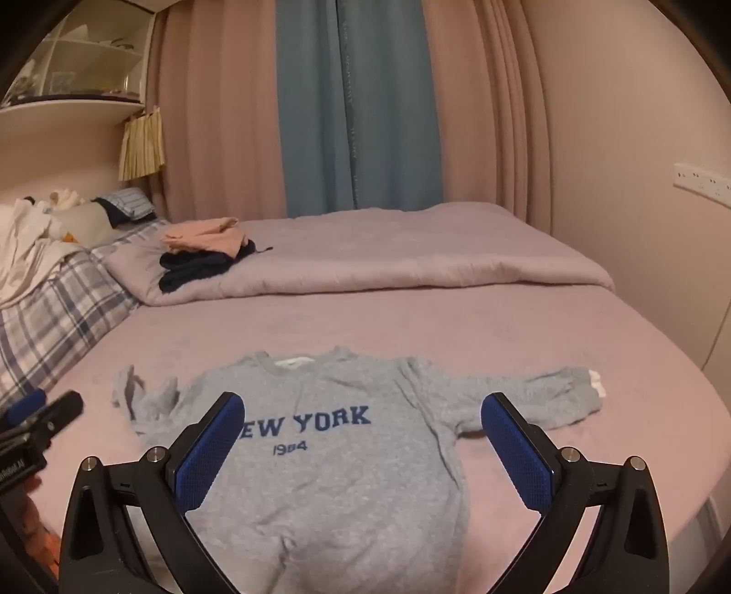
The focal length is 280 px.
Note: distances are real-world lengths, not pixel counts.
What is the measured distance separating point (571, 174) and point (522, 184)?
11.97 inches

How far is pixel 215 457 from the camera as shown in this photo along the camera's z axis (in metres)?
0.078

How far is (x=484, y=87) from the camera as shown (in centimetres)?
101.6

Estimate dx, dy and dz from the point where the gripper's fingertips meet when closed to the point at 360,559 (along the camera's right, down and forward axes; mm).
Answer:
(-6, 189, 61)

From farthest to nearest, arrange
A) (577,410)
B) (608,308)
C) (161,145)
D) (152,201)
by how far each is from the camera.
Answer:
(152,201) → (161,145) → (608,308) → (577,410)

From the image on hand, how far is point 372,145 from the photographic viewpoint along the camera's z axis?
3.984 feet

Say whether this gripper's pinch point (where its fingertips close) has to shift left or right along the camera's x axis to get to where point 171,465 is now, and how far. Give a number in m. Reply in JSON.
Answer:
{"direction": "left", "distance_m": 0.055}

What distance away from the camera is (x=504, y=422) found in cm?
8.6

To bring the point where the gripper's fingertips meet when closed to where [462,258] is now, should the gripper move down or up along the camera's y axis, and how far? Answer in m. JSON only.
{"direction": "up", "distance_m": 0.183}

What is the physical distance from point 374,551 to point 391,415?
0.617 feet

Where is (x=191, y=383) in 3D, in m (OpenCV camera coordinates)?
(-0.306, 0.120, 0.421)

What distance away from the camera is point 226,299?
2.490 ft

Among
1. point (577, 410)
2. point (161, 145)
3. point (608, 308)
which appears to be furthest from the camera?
point (161, 145)

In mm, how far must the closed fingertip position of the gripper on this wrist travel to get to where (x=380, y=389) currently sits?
276

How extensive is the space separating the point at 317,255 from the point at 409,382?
55.5 cm

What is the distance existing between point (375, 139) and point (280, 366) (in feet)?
4.016

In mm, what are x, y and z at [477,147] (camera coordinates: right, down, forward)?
(579, -871, 1200)

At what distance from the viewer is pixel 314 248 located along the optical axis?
0.914 m

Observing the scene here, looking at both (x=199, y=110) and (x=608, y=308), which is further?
(x=199, y=110)

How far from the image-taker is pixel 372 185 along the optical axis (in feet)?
4.344

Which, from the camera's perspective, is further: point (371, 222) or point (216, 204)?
point (216, 204)

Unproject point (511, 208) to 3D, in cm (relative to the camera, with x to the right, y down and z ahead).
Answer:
(79.4, -58.4, 131.8)

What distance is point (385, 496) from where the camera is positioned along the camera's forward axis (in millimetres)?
256

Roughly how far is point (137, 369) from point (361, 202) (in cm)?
123.1

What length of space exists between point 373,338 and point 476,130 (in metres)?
1.299

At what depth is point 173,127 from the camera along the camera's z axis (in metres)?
1.065
